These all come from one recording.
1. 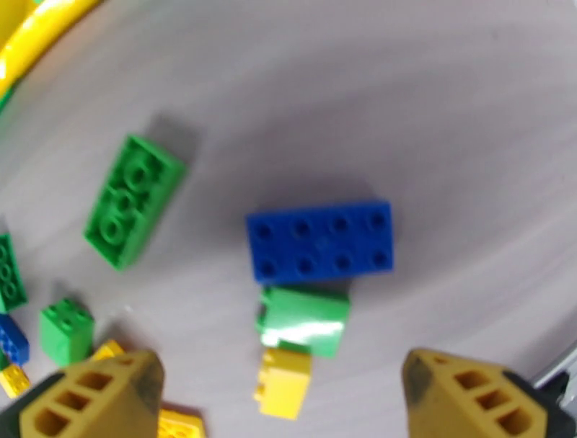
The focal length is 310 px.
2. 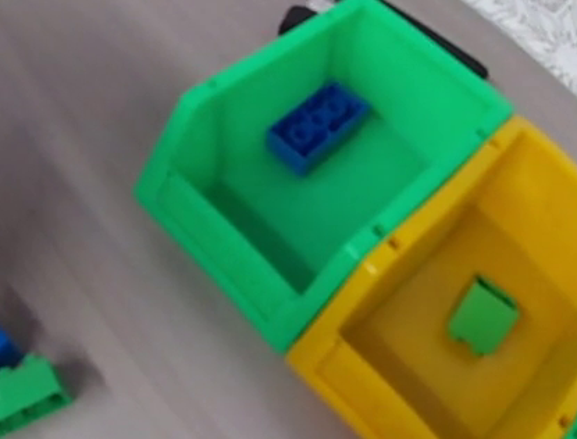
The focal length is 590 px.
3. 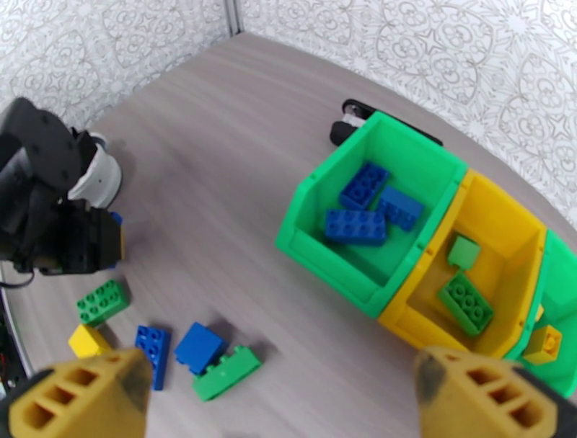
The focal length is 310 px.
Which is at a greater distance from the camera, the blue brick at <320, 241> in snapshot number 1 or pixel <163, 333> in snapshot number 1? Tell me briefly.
Pixel <163, 333> in snapshot number 1 is further away.

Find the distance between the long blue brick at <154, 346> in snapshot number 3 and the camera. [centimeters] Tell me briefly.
25.5 cm, roughly.

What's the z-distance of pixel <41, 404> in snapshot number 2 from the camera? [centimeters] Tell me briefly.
Somewhere near 26.3 cm.

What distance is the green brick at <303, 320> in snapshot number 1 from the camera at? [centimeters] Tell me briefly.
Roughly 13.4 cm.

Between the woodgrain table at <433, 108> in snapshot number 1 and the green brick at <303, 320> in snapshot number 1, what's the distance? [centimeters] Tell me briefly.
Estimated: 12.2 cm.

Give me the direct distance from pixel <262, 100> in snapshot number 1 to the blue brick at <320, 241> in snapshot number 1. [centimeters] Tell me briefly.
~7.3 cm

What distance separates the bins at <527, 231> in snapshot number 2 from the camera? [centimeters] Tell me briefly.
I'd say 33.9 cm.

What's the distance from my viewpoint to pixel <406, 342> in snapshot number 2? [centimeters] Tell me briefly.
31.2 cm or so.

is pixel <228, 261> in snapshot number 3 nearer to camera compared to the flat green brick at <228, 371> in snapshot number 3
no

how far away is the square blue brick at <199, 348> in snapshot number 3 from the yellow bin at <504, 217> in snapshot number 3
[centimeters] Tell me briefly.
Just about 33.9 cm.

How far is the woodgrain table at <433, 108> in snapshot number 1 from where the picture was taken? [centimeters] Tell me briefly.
The woodgrain table at <433, 108> in snapshot number 1 sits about 13.0 cm away.

